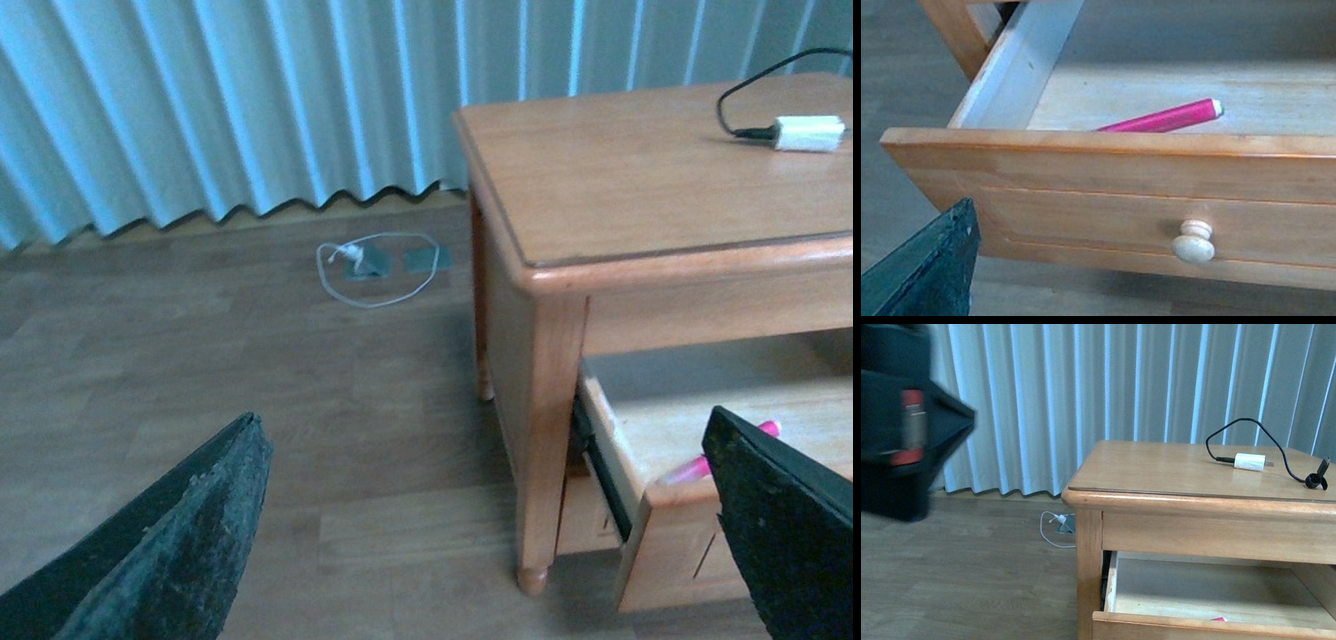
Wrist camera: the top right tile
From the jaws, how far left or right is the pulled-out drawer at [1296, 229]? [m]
right: 0.07 meters
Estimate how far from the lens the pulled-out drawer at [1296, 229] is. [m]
0.31 meters
